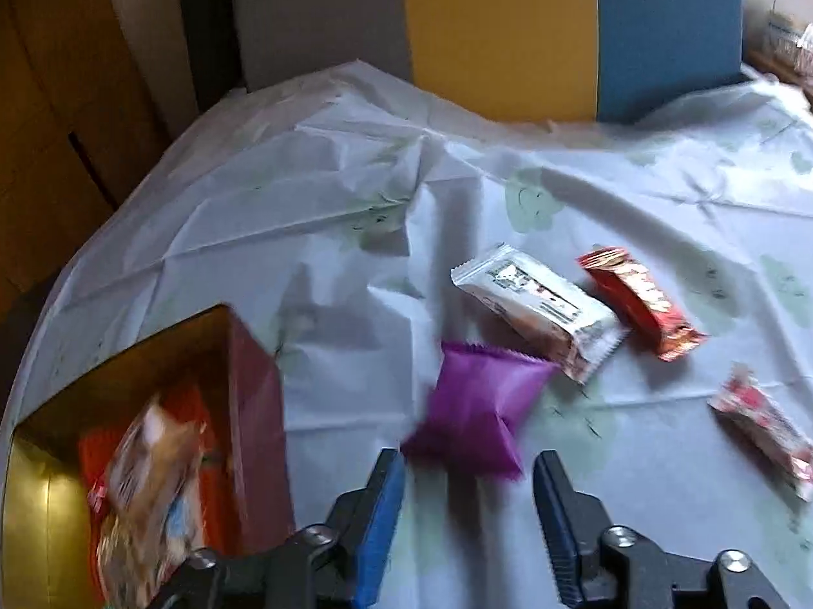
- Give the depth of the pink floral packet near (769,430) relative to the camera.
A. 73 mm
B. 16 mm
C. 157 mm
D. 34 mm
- C.
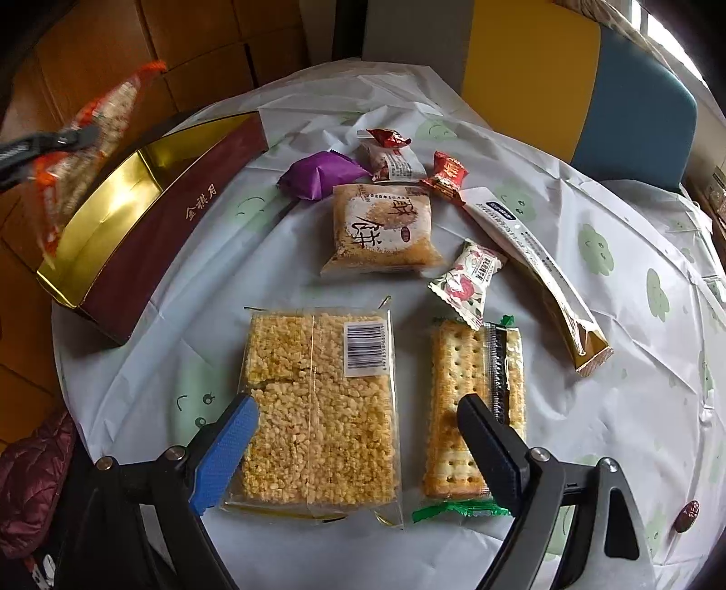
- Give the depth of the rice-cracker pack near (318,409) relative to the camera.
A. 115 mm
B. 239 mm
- A.
